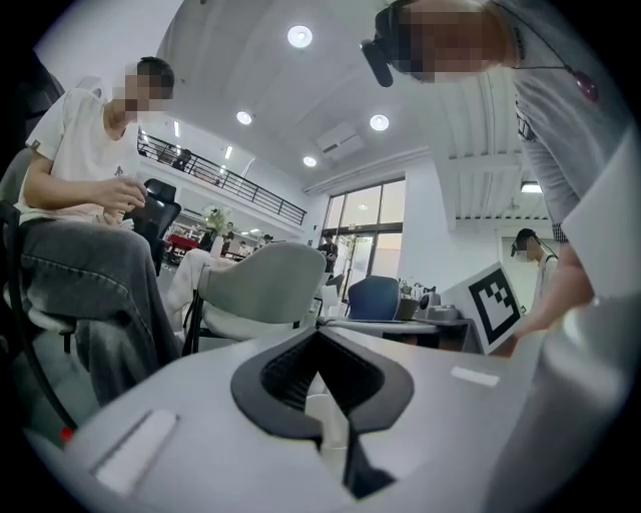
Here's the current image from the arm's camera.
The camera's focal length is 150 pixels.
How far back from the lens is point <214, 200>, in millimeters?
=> 4442 millimeters
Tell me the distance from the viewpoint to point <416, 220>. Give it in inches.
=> 135.9 inches
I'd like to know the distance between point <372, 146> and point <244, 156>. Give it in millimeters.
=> 5229 millimeters
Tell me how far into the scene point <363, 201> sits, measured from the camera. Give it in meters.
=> 5.245 meters
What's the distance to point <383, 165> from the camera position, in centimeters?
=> 433.1 centimeters
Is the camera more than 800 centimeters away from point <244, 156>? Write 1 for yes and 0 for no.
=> 0
